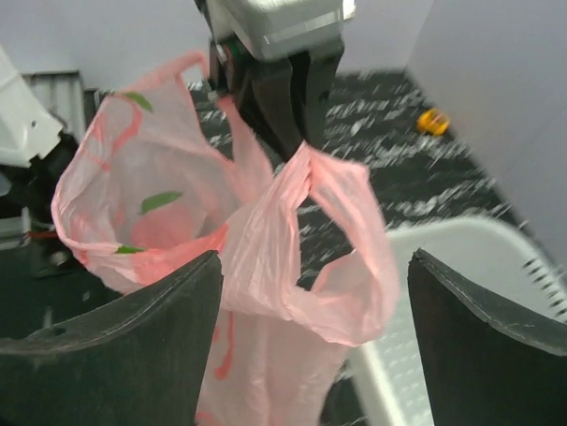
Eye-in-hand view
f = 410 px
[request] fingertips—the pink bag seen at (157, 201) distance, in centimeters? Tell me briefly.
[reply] 30.6 centimetres, roughly.
